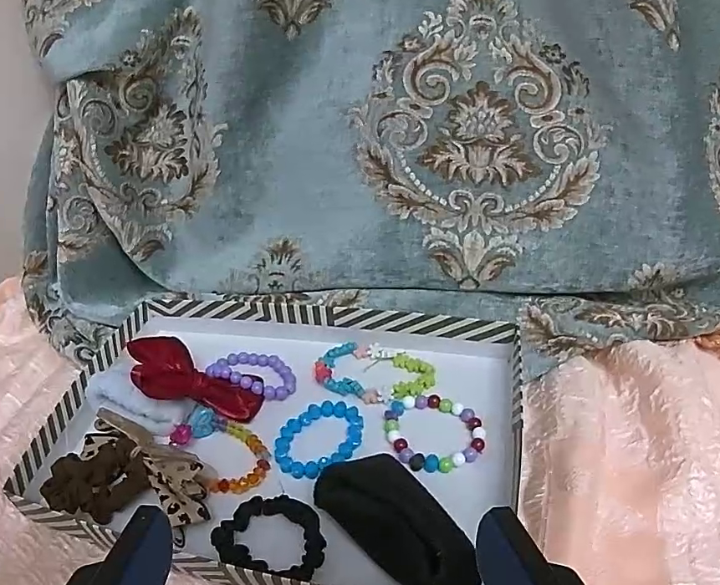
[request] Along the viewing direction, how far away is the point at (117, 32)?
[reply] 40.4cm.
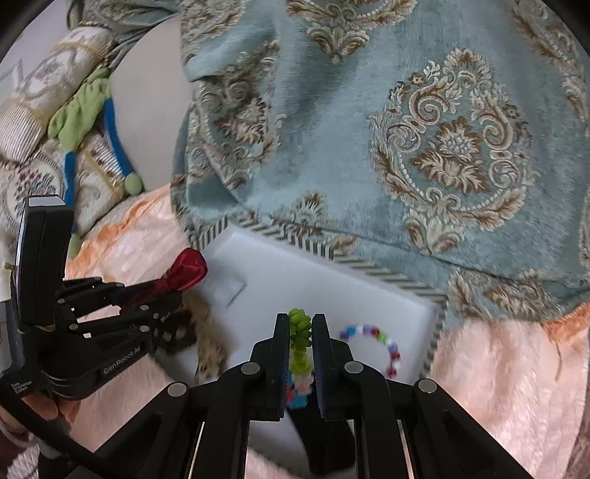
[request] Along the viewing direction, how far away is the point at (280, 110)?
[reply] 27.8cm.
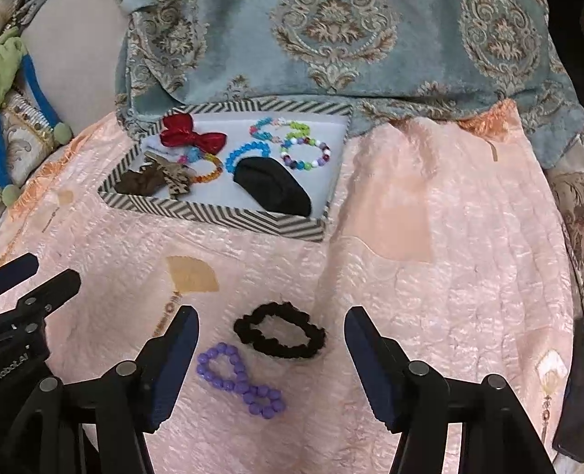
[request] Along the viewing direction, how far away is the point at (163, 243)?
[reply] 30.6cm.
